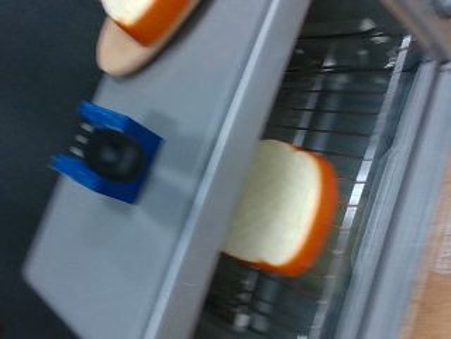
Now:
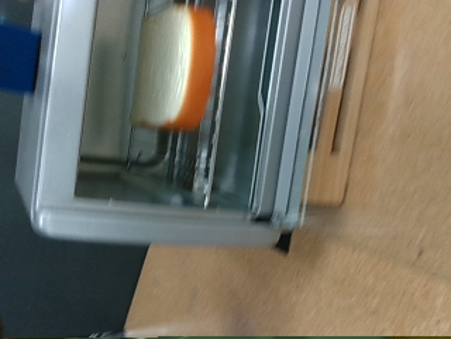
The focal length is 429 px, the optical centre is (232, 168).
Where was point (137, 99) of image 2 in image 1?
hidden
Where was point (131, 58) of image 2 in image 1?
hidden
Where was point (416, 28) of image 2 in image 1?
out of view
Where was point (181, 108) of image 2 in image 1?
[287, 259]
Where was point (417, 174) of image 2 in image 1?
out of view
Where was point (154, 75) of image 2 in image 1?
[238, 204]
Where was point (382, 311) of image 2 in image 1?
out of view
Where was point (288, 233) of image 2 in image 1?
out of view
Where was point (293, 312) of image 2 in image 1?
out of view
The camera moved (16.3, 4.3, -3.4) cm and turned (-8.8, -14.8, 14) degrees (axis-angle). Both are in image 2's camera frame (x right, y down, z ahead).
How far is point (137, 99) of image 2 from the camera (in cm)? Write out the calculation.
In image 1: hidden, so can't triangulate
Depth by eye ≈ 41.1 cm
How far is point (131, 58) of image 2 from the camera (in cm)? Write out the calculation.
In image 1: hidden, so can't triangulate
Depth by eye ≈ 49.9 cm
